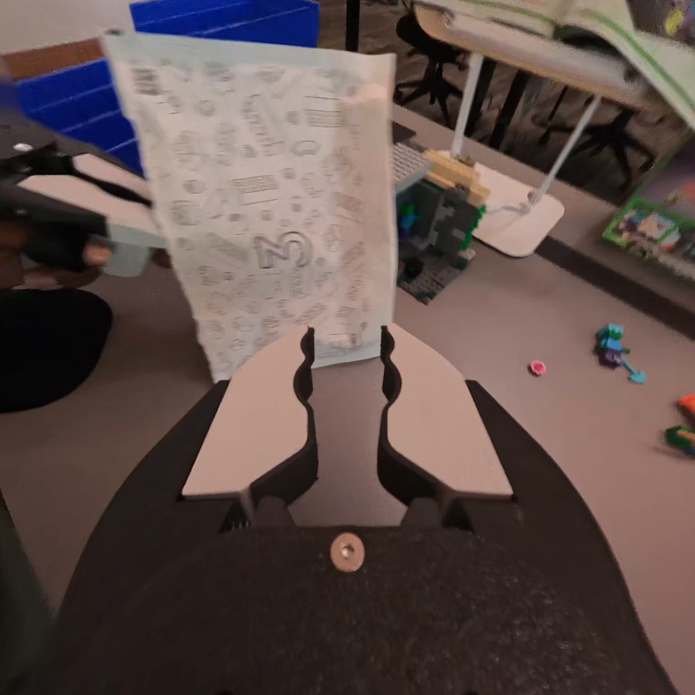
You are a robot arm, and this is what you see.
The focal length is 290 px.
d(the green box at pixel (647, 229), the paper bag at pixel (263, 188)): 46.5 centimeters.
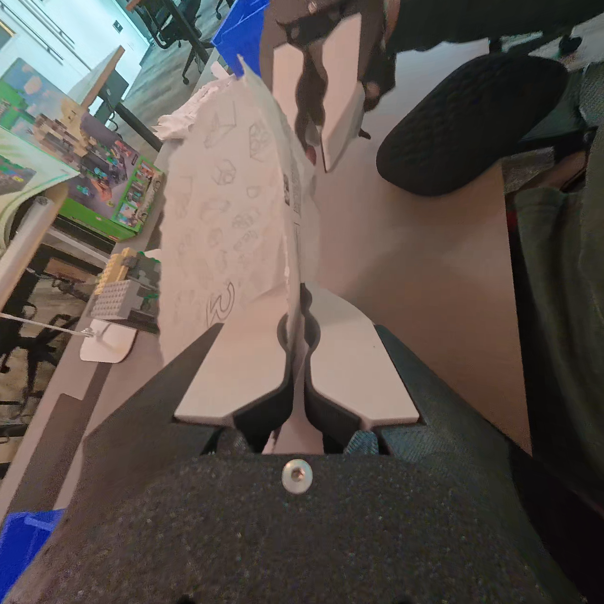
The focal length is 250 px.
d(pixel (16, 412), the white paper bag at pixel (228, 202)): 300.5 centimeters.
